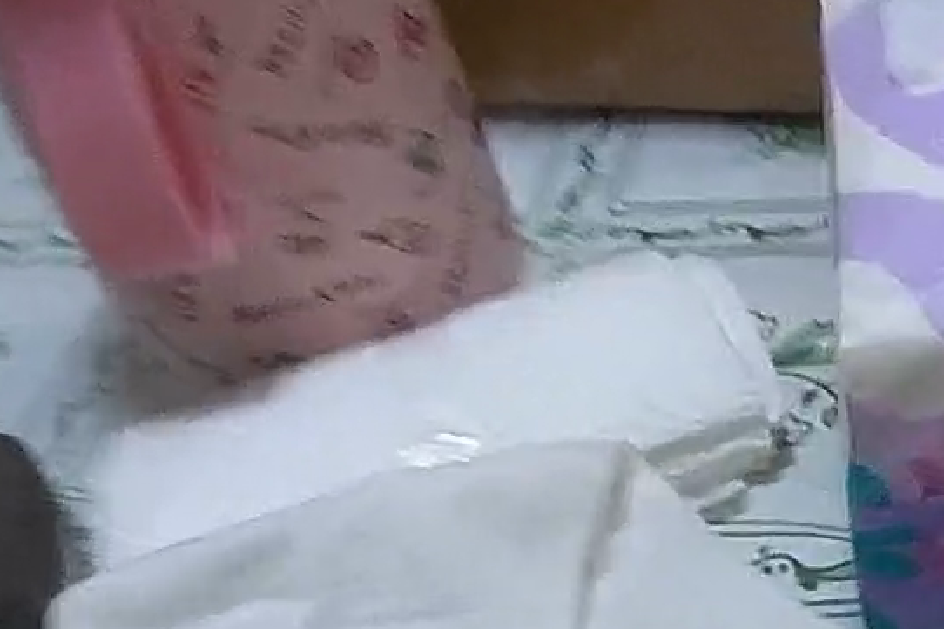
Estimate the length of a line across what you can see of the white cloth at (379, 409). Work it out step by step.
True span ≈ 11.6 cm
Opposite edges: (113, 436), (774, 370)
Span in the image = √((774 − 113)² + (436 − 370)²) = 664 px
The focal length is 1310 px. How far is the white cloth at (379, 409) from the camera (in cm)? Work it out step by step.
Distance from the camera = focal length × true span / span in the image = 1310 × 11.6 / 664 = 22.9 cm
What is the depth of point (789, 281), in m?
0.247
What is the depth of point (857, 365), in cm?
14.5
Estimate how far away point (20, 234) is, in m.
0.332
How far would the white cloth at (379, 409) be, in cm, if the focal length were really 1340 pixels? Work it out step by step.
Distance from the camera = focal length × true span / span in the image = 1340 × 11.6 / 664 = 23.4 cm
